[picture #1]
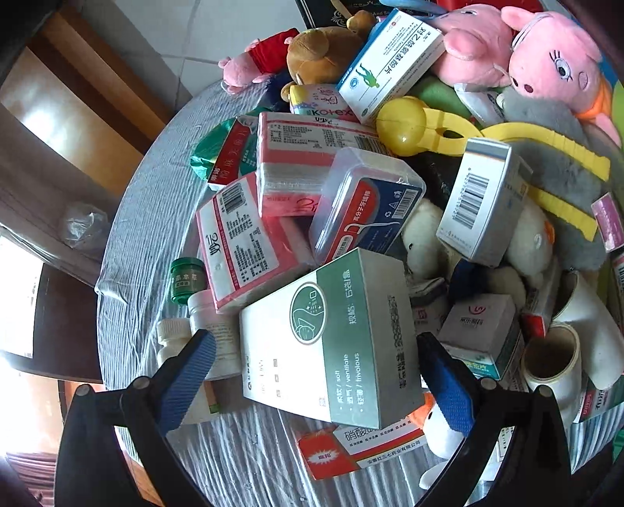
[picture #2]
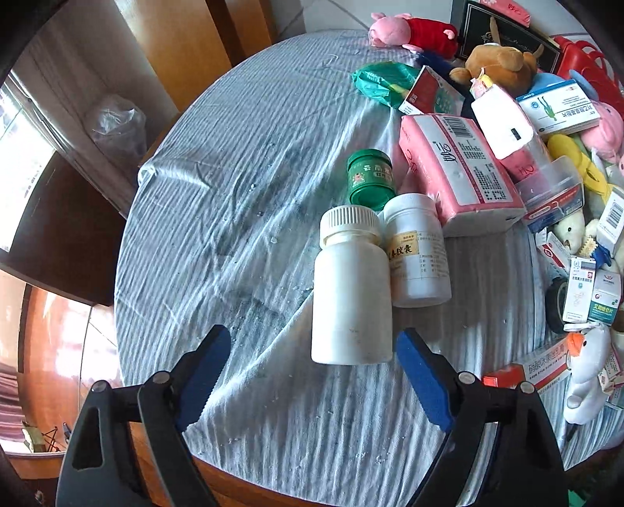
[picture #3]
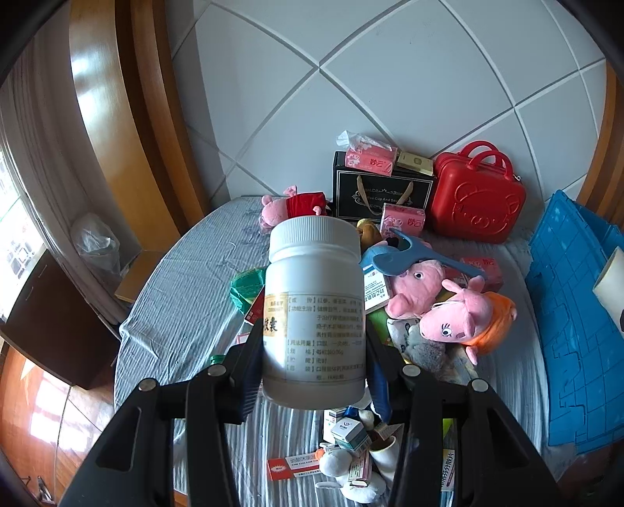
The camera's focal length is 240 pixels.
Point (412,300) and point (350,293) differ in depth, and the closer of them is point (350,293).
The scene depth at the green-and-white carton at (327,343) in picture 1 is 10.4 cm.
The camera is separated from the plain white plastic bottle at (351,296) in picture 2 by 13.7 cm.
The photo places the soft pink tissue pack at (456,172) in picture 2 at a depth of 15.5 cm.
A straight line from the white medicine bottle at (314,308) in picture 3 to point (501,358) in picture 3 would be 56.7 cm long.
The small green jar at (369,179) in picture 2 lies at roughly 17.9 cm from the camera.
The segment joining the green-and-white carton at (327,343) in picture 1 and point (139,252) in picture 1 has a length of 37.4 cm.
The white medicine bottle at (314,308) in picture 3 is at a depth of 8.8 cm.
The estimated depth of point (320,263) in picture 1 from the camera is 18.6 cm.
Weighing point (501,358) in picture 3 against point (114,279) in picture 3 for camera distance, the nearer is point (501,358) in picture 3.
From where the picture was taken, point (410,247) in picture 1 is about 16.0 cm away.
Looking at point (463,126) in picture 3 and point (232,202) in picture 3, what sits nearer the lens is point (463,126) in picture 3.
